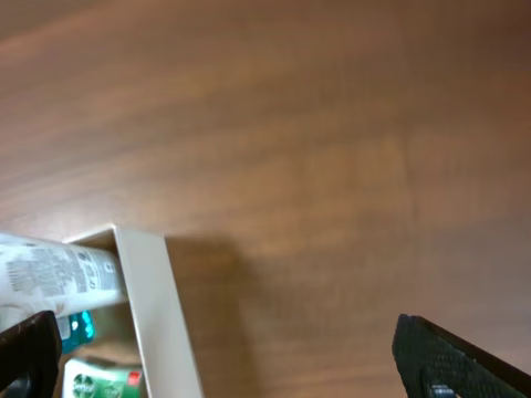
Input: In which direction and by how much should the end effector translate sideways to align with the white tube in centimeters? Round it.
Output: 15 cm to the left.
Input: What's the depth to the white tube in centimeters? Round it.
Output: 23 cm.
